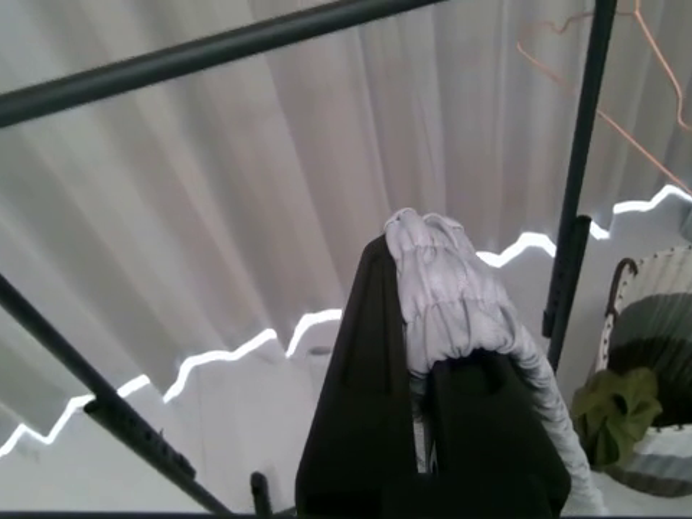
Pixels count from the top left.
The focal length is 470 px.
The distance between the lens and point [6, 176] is 1028 mm.
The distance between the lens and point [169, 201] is 1191 mm.
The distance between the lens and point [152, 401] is 1525 mm.
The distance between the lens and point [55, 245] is 1157 mm.
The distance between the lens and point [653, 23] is 1256 mm.
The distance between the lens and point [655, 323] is 1126 mm.
